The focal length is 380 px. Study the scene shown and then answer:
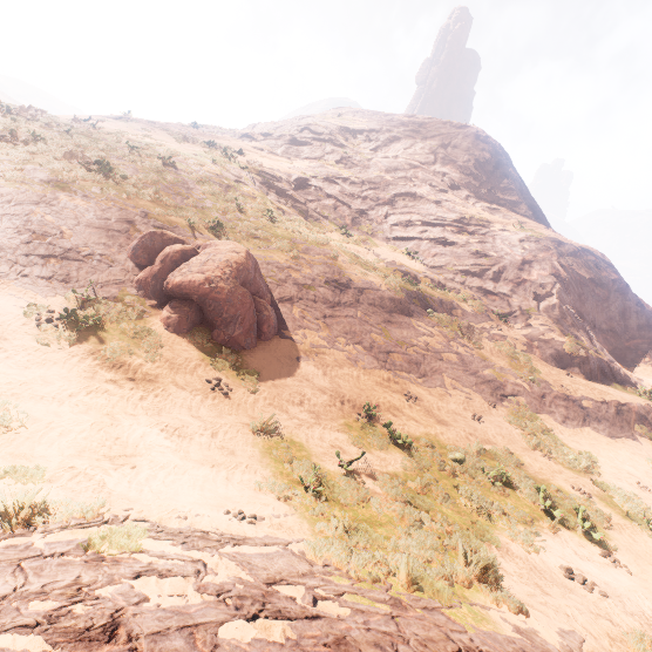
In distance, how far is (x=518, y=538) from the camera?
322 inches

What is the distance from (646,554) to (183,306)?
13733 mm

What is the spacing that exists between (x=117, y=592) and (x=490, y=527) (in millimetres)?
7586

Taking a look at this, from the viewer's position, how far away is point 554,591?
6.70 m

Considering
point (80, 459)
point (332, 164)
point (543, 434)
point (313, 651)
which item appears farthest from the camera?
point (332, 164)

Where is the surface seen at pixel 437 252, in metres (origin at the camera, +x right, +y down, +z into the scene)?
(7.59, -5.07, 25.63)

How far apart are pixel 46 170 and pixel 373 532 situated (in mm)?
16946

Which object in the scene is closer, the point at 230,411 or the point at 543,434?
the point at 230,411

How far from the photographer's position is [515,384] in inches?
666

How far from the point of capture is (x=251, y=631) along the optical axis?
303cm

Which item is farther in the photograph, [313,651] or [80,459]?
[80,459]

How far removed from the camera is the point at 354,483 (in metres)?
8.14

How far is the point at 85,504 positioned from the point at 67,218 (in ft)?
37.2

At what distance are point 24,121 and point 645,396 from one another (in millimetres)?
34384

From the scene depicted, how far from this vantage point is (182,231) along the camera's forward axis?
15099 mm

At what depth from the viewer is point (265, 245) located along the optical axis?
17.1 m

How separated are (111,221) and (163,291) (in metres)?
4.26

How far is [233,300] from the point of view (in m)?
11.8

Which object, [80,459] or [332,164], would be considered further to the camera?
[332,164]

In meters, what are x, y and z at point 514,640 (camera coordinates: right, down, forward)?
(2.14, 3.58, 4.59)

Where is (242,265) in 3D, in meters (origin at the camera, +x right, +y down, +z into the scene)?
(-2.86, -2.08, 12.53)

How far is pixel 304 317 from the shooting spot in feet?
47.8

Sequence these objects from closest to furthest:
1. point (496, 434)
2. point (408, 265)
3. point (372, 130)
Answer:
point (496, 434) → point (408, 265) → point (372, 130)
